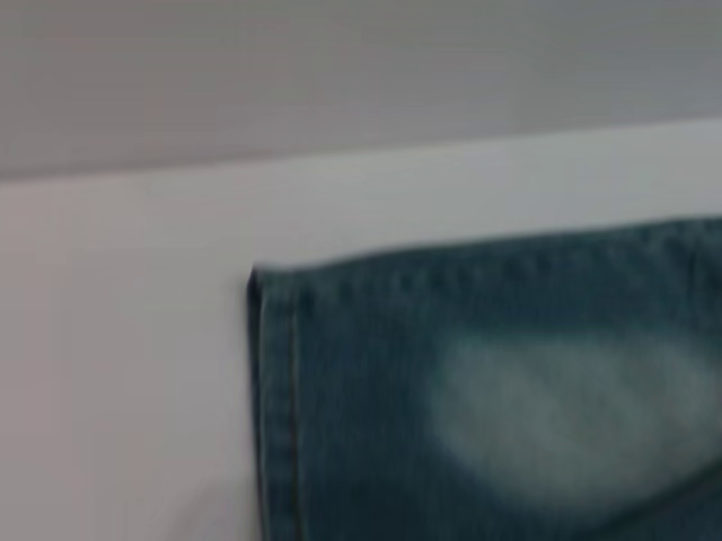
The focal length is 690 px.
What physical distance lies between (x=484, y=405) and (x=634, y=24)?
0.27 m

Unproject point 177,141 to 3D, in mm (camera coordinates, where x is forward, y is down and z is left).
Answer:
(431, -83, 110)

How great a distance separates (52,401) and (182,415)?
0.06 meters

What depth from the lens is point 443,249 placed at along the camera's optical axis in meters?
0.40

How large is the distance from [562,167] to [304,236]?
0.19 metres

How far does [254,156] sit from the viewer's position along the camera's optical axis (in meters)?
0.45

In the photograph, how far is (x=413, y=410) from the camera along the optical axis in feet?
1.09

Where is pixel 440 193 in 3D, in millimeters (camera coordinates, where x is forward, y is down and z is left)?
(438, -51, -56)

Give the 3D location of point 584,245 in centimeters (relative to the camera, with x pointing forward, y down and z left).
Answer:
(41.4, -1.7, -13.9)

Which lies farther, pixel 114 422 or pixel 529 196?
pixel 529 196

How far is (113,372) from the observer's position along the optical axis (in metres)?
0.33

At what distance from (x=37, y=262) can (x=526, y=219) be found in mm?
283

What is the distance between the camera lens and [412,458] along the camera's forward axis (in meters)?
0.32

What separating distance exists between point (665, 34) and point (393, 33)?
187 mm

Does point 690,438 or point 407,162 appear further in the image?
point 407,162

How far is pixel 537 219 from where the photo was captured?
0.43m

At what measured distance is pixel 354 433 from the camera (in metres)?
0.32

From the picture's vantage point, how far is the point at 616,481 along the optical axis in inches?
12.48

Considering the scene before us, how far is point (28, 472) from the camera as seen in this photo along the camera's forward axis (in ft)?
0.97

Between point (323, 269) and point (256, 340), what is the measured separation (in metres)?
0.06

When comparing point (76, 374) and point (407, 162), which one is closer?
point (76, 374)
